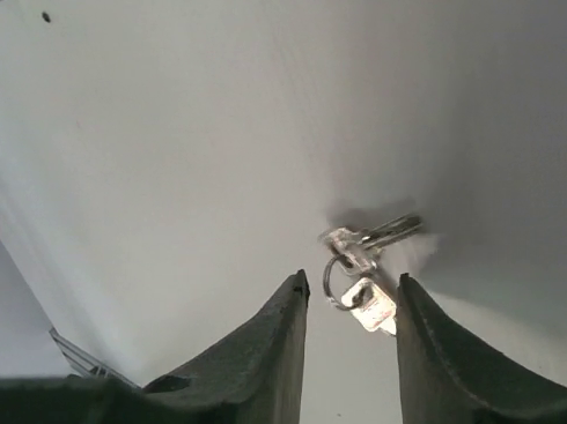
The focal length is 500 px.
The gap between the jaw tips and the small key near (x=366, y=296) is about 1.8 centimeters.
